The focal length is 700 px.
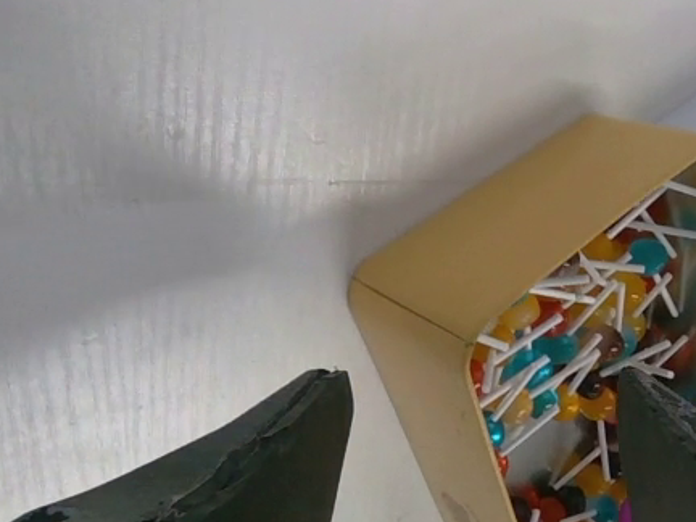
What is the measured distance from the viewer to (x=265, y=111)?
0.17 m

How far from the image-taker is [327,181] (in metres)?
0.18

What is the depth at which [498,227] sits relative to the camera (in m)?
0.18

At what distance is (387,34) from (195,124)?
0.05m

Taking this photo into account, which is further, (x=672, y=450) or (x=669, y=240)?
(x=669, y=240)

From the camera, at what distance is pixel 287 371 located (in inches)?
7.64

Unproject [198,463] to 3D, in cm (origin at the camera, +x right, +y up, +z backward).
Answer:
(-1.9, -2.7, -9.6)

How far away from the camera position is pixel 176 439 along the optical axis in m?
0.18

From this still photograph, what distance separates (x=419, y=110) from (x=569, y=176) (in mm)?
46

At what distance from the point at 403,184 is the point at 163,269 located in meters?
0.07

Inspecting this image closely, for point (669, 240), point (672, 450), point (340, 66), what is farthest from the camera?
point (669, 240)

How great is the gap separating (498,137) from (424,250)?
0.158 feet

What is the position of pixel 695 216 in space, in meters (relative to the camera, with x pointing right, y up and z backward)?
(0.117, 0.016, -0.221)

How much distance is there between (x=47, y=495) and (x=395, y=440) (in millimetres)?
98

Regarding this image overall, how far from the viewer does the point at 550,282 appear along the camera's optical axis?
20.5 cm

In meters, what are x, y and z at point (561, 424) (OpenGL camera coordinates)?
(0.086, -0.066, -0.271)

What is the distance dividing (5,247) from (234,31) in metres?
0.06

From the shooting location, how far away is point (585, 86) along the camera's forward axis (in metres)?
0.22

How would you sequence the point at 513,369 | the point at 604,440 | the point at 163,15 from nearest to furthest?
1. the point at 163,15
2. the point at 513,369
3. the point at 604,440

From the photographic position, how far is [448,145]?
0.659 ft

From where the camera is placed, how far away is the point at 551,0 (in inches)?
8.12

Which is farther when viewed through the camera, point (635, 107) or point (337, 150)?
point (635, 107)

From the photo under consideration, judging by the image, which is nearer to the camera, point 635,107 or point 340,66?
point 340,66
